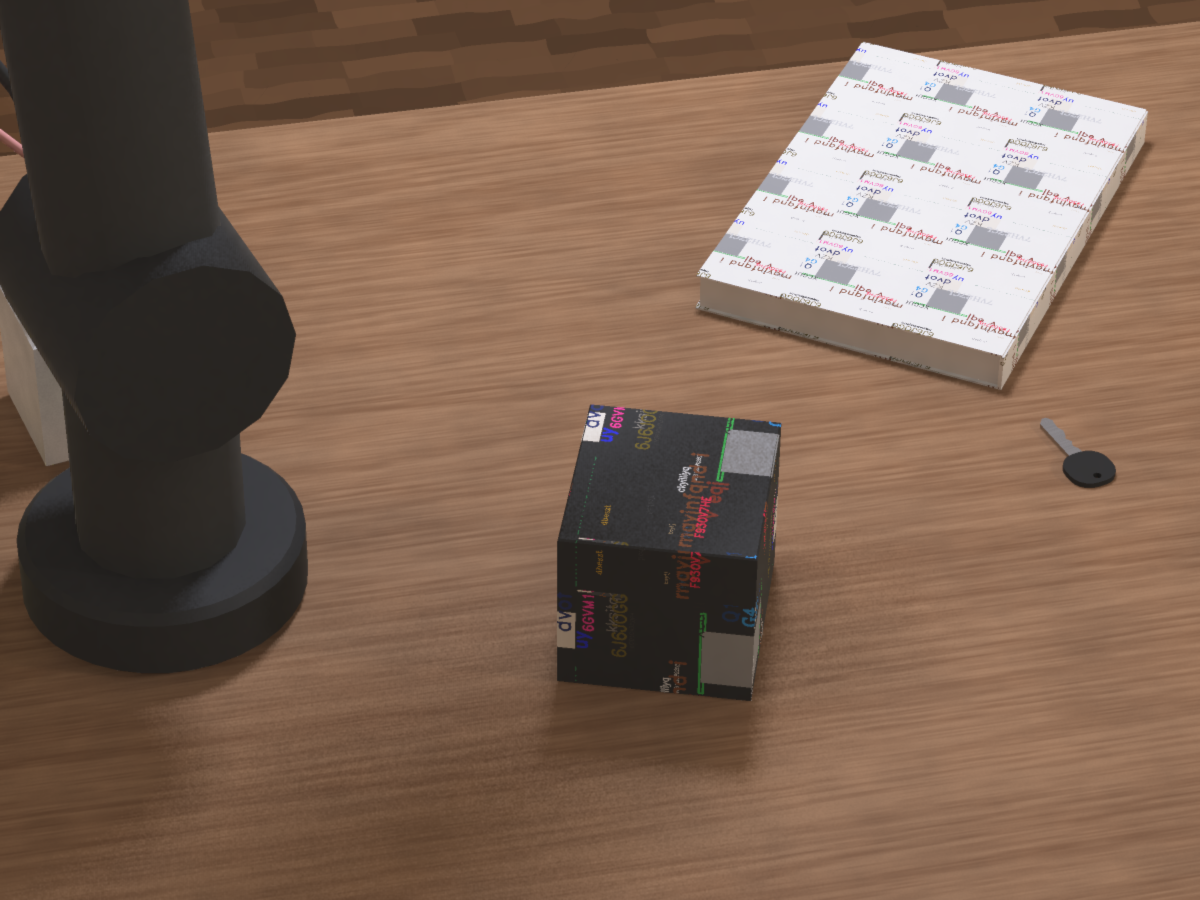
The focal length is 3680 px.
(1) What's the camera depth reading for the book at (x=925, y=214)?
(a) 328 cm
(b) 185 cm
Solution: b
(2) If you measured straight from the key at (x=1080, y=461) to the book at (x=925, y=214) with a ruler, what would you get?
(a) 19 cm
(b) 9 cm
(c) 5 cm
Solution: a
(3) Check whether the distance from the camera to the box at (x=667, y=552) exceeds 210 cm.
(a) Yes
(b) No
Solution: b
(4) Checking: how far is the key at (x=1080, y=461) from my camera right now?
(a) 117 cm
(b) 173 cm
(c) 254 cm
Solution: b
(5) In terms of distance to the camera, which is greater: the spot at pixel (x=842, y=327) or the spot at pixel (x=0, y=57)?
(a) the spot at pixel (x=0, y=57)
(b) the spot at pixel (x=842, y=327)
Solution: a
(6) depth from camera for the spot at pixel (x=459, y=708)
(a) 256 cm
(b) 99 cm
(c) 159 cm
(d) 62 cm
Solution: c
